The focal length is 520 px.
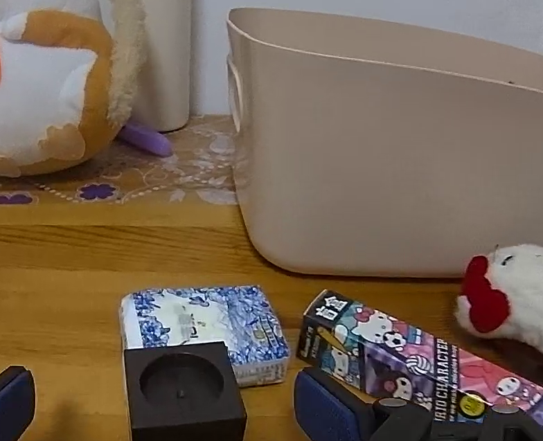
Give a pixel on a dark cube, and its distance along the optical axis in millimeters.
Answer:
(183, 417), 133 millimeters

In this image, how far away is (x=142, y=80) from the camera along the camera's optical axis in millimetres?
422

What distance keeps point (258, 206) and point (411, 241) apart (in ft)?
0.268

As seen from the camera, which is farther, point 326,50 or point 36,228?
point 326,50

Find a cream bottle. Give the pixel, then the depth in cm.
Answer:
(160, 21), 40.1 cm

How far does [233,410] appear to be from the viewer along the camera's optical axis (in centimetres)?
13.7

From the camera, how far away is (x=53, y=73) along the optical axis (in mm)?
295

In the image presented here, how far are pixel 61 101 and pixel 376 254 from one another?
8.22 inches

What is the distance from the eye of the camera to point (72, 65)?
0.988 ft

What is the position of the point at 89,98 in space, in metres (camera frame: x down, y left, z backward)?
(-0.078, 0.112, -0.305)

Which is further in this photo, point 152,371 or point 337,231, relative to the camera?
point 337,231

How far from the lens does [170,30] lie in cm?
41.1

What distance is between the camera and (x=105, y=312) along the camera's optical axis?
0.231m

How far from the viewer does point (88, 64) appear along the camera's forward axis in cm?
30.8

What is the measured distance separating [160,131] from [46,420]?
1.054 ft

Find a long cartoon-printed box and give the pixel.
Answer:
(466, 387)

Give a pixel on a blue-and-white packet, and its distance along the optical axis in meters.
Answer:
(200, 327), 0.206 meters

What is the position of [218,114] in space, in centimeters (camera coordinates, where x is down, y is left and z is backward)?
(-10.7, 5.1, -51.2)

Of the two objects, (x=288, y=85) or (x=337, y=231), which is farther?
(x=337, y=231)

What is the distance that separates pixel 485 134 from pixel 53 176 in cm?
29.0

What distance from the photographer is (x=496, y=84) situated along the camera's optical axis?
21.3cm
